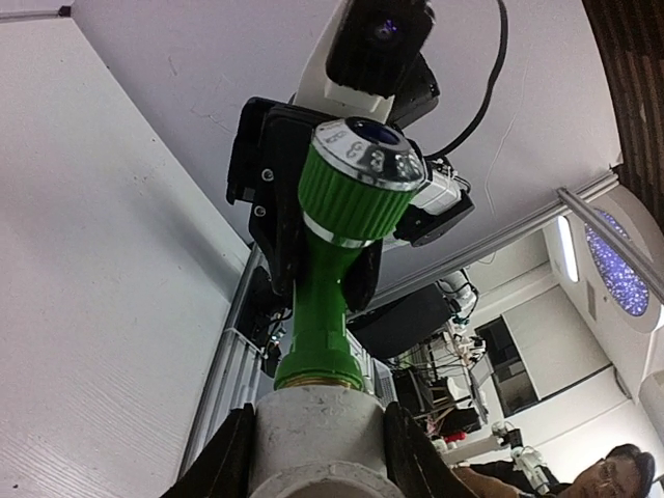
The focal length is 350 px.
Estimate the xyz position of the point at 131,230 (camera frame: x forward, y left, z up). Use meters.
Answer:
(0.508, 0.307, 0.019)

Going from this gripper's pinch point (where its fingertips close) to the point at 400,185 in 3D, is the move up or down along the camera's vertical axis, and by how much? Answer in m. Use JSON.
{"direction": "up", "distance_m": 0.071}

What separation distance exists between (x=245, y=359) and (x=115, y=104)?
0.559m

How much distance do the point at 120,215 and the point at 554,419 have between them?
5360 millimetres

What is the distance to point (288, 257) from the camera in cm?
13.3

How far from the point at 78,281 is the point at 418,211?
0.486 metres

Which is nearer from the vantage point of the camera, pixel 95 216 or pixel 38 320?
pixel 38 320

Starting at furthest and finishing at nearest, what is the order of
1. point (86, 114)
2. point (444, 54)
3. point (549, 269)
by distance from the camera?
point (549, 269)
point (444, 54)
point (86, 114)

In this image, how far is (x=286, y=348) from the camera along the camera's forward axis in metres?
0.730

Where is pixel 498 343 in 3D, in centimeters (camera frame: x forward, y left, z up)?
(540.7, -301.6, -174.4)

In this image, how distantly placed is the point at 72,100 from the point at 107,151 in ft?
0.404

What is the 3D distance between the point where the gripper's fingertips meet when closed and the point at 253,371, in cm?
55.2

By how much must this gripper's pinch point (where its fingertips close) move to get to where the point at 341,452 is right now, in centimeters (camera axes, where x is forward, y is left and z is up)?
(-2.5, -0.4, 0.5)

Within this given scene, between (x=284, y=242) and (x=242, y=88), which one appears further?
(x=242, y=88)

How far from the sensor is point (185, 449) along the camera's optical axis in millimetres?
401

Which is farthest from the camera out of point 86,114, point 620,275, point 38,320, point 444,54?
point 620,275

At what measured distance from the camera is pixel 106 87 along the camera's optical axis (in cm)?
57.6

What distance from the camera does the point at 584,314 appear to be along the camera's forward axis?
13.948 ft

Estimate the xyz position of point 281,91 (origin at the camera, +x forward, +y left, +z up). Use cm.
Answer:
(66.7, 8.4, 30.5)

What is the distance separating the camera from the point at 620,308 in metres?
2.679

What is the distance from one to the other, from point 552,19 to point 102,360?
997 mm

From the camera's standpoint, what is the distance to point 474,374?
2.535m

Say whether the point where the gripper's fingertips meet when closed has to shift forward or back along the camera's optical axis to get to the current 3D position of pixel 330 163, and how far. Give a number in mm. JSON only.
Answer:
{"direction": "forward", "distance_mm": 24}

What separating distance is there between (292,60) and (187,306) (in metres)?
0.501

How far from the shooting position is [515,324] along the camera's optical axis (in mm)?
5343

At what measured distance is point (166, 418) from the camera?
40.2 cm

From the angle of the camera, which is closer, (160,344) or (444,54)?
(160,344)
